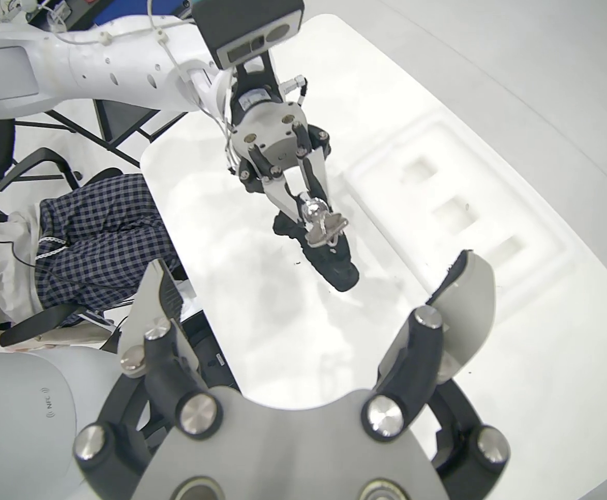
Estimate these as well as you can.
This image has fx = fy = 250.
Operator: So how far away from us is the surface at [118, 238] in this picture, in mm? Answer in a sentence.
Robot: I'd estimate 659 mm.
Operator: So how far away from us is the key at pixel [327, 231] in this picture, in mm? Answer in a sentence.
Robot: I'd estimate 186 mm.
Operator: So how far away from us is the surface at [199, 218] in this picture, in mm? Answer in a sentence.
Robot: I'd estimate 529 mm.
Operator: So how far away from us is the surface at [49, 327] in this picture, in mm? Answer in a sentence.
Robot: I'd estimate 566 mm.
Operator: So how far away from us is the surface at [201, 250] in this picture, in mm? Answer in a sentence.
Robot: I'd estimate 514 mm.
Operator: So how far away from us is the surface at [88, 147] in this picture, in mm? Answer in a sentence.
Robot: I'd estimate 1551 mm.
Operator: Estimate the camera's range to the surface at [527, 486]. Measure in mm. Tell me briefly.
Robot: About 316 mm from the camera.
